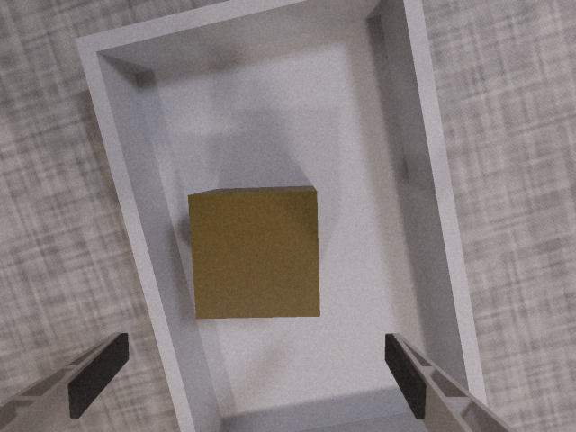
How far from the camera would you say the cube at (256,252) is?
About 158 mm.

Is it the case that the point at (315,302) is closer to the camera than the point at (130,271)?
Yes.

What's the z-distance of the point at (569,214) from the camera?
About 209 mm.

how far is the tray at (291,127) from the cube at (256,252) in real life
About 82 mm.

Estimate how far the point at (315,302) lies from the point at (460,47) in the physical scene.
About 158 mm.

Guess how far the tray at (291,127) is from the lens.
About 205 mm.

Guess how far the point at (460,47) is from the lens.
About 200 mm.

